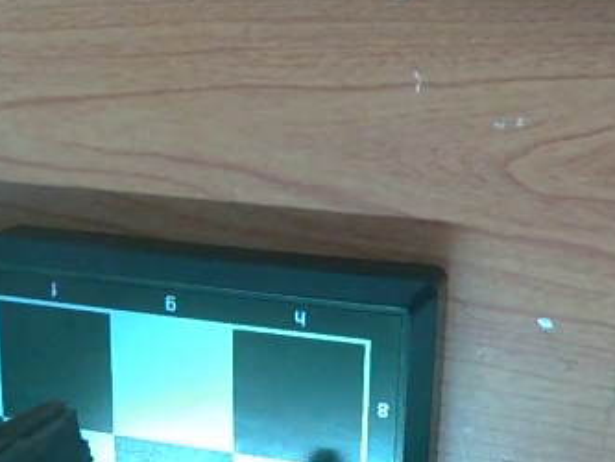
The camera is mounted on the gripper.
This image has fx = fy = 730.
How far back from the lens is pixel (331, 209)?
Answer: roughly 176 millimeters
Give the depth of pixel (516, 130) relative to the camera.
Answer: roughly 158 millimeters
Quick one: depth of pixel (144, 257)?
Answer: roughly 178 millimeters
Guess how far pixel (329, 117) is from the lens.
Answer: roughly 171 millimeters
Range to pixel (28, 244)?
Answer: roughly 188 millimeters
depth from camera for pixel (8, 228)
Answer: roughly 207 millimeters
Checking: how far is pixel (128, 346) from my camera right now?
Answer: roughly 182 millimeters
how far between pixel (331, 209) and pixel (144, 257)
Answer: roughly 46 millimeters
